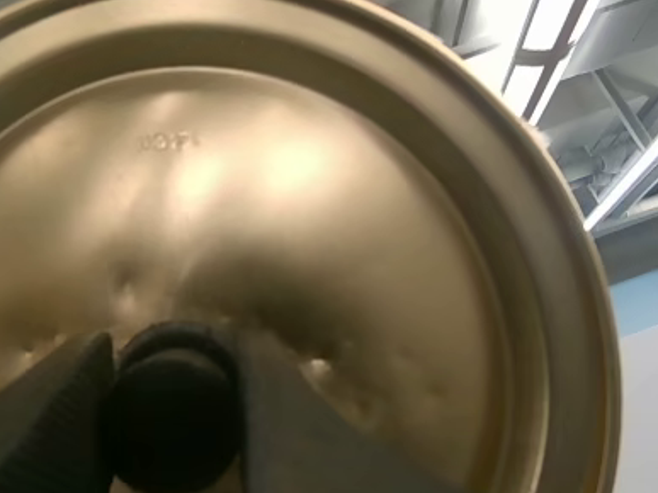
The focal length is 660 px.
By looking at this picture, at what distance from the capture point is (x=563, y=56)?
223.6cm

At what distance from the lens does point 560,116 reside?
4334 mm

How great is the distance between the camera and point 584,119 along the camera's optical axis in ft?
14.42

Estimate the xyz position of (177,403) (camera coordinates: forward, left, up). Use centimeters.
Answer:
(11.7, 2.7, -2.8)

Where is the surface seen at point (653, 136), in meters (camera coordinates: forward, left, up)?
(3.837, -1.788, 0.615)

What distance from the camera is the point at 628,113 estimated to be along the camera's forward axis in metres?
4.25

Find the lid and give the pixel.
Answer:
[211, 160]

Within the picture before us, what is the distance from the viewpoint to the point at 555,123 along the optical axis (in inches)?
170.04

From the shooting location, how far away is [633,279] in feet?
16.77

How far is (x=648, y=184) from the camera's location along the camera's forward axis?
4604 mm

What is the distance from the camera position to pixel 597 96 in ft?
14.40
